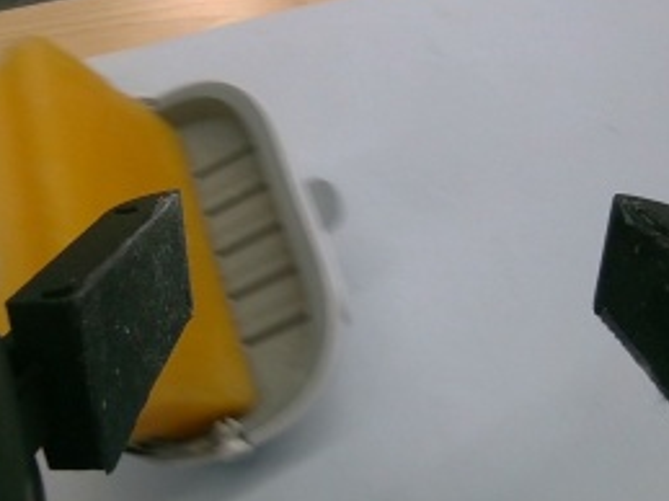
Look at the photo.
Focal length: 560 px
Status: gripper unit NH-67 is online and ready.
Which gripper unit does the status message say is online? The status message says gripper unit NH-67 is online.
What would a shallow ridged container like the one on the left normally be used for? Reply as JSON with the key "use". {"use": "holding or storing items"}
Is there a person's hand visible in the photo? No, there isn't.
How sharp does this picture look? The picture is rather soft and blurry.
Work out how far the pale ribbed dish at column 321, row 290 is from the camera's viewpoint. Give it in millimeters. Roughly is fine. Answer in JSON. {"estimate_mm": 189}
